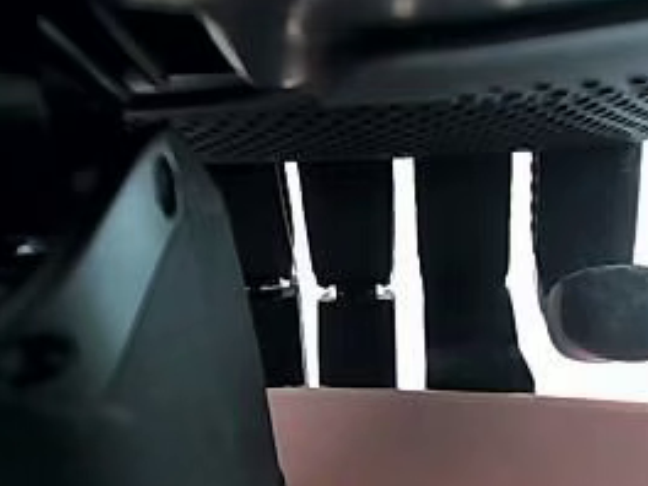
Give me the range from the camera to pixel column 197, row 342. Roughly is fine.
6 cm
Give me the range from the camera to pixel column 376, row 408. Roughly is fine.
9 cm
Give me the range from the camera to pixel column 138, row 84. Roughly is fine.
7 cm
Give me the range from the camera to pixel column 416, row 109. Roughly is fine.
9 cm
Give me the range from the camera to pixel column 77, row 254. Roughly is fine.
5 cm
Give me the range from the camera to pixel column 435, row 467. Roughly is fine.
8 cm
